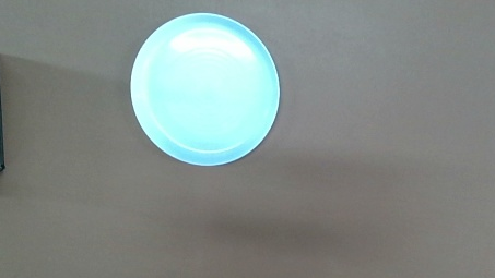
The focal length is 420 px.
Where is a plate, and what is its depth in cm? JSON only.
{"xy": [204, 80], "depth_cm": 53.7}
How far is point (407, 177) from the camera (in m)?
0.57
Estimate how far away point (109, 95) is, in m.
0.55
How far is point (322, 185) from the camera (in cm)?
57.2
